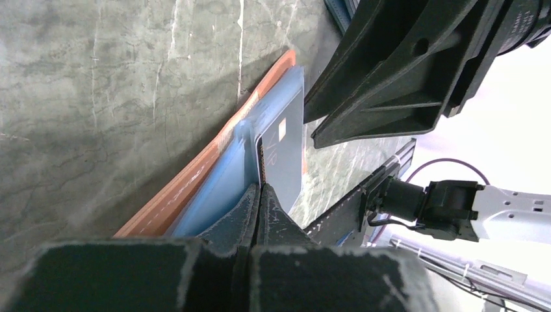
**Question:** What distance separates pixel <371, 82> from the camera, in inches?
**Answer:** In camera coordinates, pixel <371, 82> has a depth of 6.3 inches.

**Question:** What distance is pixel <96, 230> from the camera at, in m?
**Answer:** The camera is separated from pixel <96, 230> by 0.110 meters.

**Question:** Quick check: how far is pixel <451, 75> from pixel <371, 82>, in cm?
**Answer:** The segment joining pixel <451, 75> and pixel <371, 82> has a length of 4.5 centimeters.

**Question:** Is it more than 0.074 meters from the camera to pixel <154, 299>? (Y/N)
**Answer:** N

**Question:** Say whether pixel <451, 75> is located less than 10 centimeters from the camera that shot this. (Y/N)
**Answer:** N

